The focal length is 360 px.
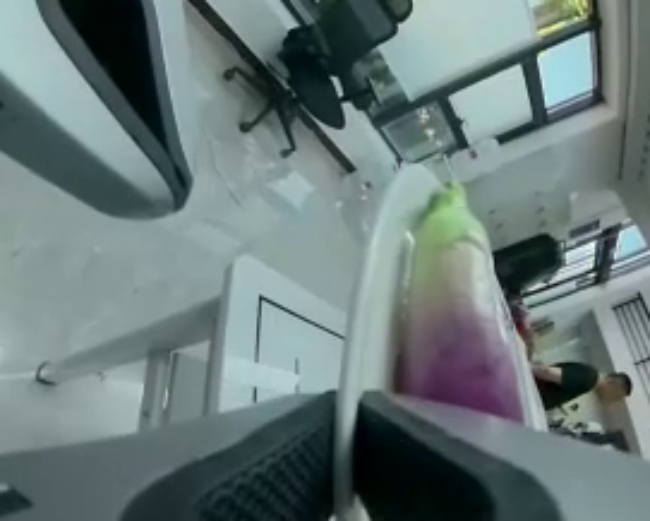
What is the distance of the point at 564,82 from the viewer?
8.190ft

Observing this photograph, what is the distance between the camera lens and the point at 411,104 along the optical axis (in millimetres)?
2683

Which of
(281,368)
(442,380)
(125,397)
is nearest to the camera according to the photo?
(442,380)

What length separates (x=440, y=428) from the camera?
0.087 m

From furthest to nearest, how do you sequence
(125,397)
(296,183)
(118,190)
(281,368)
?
(296,183), (125,397), (281,368), (118,190)

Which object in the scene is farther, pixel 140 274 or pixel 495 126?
pixel 495 126

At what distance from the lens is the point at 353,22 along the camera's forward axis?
1739 mm

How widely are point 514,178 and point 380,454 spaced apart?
3.357m

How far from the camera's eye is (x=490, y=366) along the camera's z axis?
0.117m

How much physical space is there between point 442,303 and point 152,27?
0.141 m

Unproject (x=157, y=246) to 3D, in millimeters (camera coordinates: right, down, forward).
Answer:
(-590, -41, 1225)

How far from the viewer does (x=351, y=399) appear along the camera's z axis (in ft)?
0.351

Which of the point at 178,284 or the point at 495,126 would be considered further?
the point at 495,126

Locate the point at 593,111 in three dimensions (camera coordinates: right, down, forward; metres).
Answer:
(2.412, -1.284, 2.556)

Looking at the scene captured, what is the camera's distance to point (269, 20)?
1.901 metres

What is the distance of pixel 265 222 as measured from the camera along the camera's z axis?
1.823 metres

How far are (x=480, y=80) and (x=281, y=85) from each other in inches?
62.30

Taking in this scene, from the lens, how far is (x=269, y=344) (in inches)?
17.33

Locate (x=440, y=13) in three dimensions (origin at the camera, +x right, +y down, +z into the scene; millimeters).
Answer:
(781, -1697, 2058)

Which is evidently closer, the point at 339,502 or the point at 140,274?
the point at 339,502

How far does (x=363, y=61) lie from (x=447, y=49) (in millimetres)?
644

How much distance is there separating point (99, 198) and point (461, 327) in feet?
0.411

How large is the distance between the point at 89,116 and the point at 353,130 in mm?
2787
